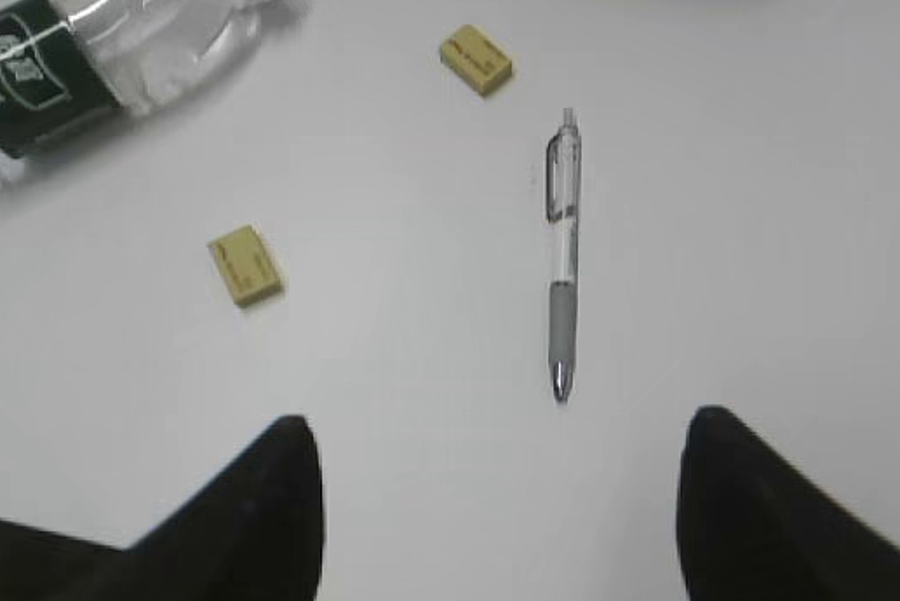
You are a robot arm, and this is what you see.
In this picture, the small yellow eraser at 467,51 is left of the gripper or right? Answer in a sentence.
To reach the small yellow eraser at 467,51, the hand has to go left.
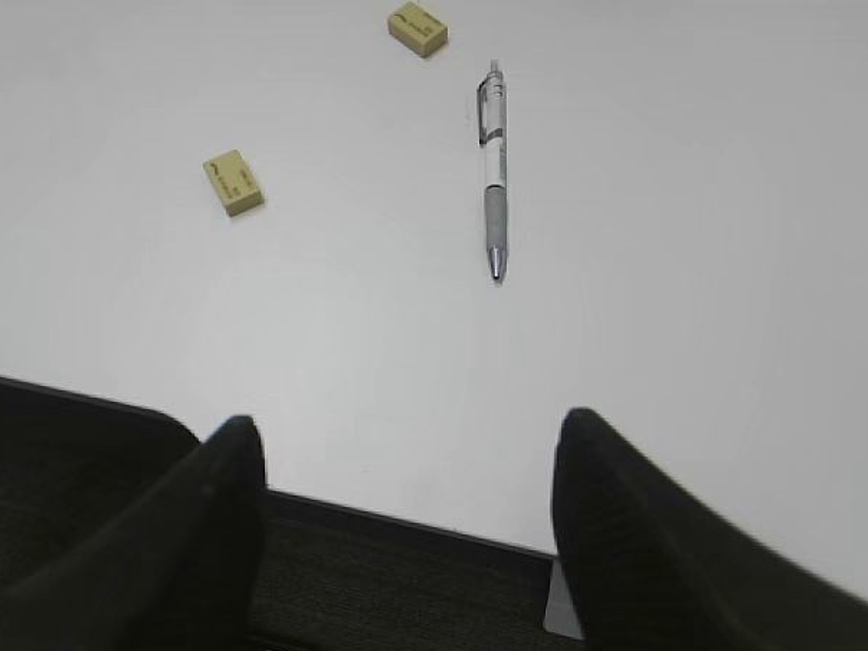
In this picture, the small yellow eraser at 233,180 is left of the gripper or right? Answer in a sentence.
To reach the small yellow eraser at 233,180, the hand has to go left.
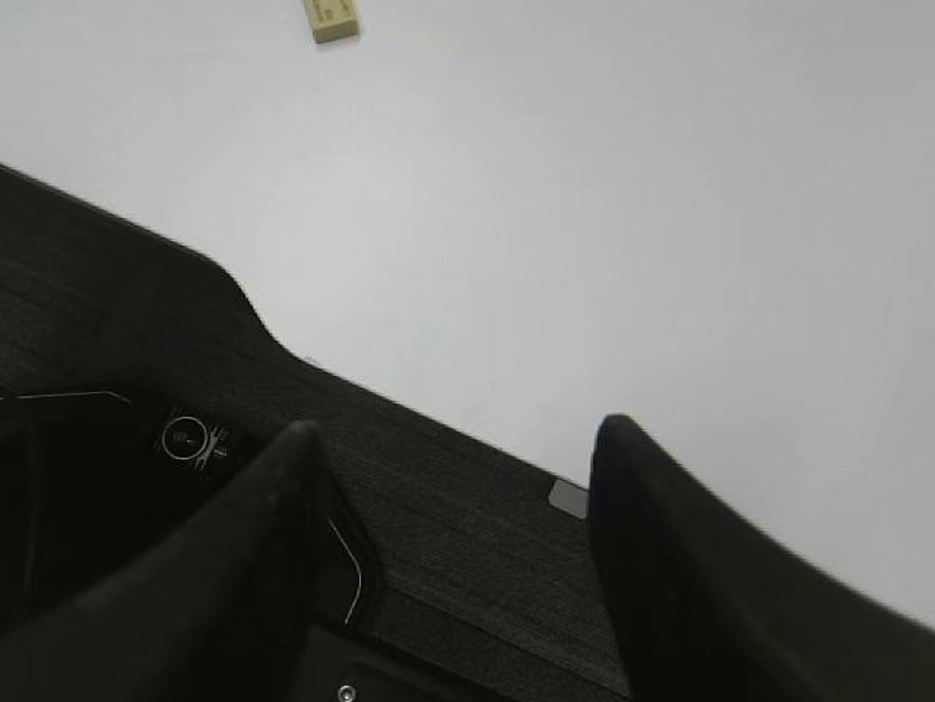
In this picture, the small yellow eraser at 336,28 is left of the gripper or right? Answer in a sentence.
To reach the small yellow eraser at 336,28, the hand has to go left.
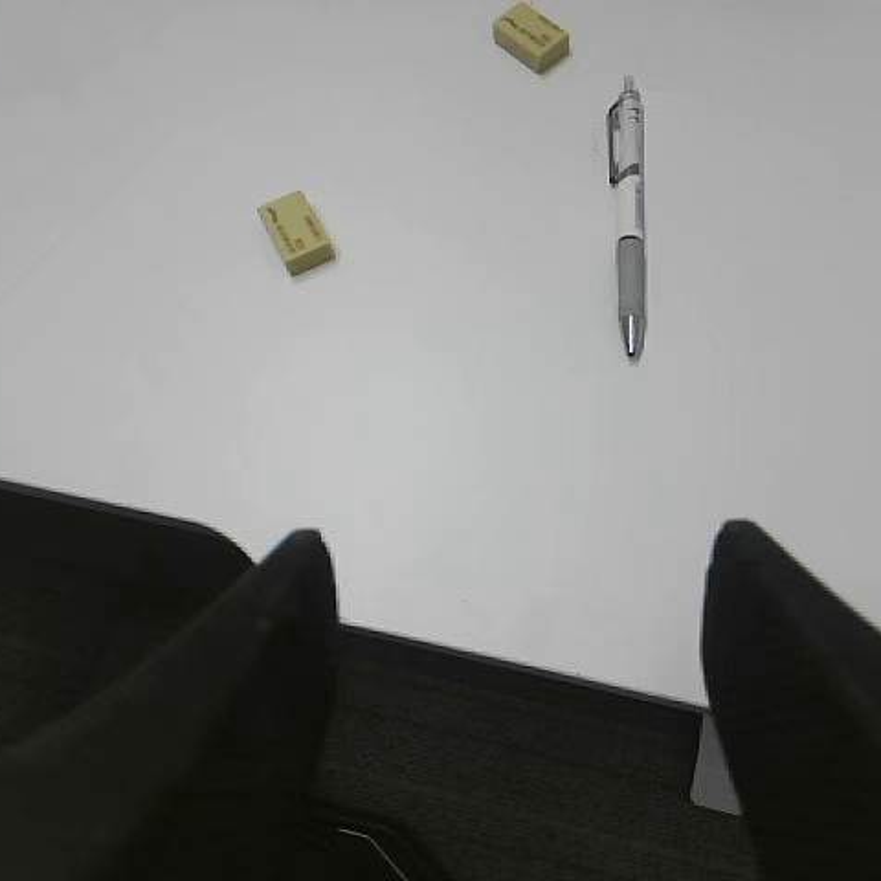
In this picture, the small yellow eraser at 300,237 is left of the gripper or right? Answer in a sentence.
To reach the small yellow eraser at 300,237, the hand has to go left.
